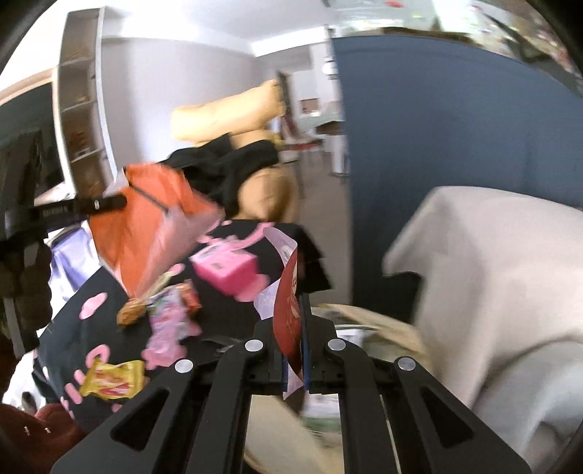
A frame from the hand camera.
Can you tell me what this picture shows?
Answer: A black gripper is in the foreground of a room with a dark, pink-spotted surface holding assorted items, including a pink box and a yellow packet, while another black gripper on the left is by an orange object.
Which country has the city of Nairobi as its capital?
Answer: Nairobi is the capital of Kenya.
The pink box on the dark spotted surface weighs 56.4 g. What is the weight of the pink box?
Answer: The pink box weighs 56.4 g.
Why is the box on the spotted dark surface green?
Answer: The box on the spotted dark surface is not green; it is pink.
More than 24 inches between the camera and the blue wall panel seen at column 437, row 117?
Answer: No
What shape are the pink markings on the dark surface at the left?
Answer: Roundish spots
